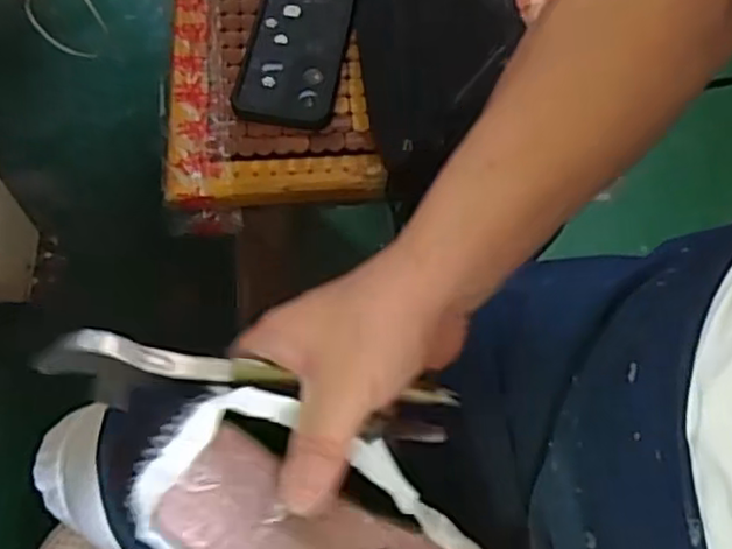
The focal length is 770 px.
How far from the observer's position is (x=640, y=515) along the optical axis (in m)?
0.30

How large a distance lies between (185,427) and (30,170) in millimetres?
918

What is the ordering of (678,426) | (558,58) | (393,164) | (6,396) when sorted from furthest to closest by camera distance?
(6,396) → (393,164) → (558,58) → (678,426)

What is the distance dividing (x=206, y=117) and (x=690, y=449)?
1.486ft

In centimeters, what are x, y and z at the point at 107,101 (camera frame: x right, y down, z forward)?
(-41.5, -28.0, 122.3)

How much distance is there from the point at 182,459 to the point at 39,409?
766 millimetres

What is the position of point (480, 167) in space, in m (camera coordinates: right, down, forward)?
(0.053, -0.050, 0.347)

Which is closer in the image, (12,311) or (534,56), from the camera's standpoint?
(534,56)

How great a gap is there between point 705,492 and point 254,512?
179 mm

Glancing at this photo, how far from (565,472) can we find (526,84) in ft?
0.60

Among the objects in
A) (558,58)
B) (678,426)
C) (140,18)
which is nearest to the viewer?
(678,426)

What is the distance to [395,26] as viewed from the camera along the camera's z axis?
1.828 feet

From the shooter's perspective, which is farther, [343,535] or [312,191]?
[312,191]

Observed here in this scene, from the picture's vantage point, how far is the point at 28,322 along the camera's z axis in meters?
1.03

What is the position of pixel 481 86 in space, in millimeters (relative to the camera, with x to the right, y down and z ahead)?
(86, -139, 555)

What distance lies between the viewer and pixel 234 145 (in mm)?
599

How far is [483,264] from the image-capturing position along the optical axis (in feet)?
1.16

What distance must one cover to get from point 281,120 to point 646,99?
32.4 cm

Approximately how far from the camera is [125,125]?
1.23 metres

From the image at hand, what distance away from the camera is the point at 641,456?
0.31m

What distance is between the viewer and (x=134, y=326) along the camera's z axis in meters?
1.05

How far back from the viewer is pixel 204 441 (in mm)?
335

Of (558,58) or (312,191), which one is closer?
(558,58)
